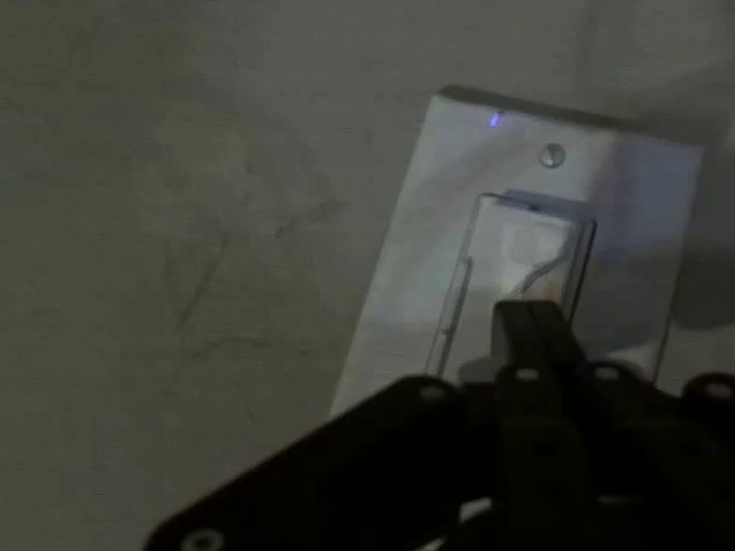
Q: Is the surface at (270, 38) farther from the camera than the rocker? Yes or no? Write N/A for anything that's not in the picture.
A: Yes.
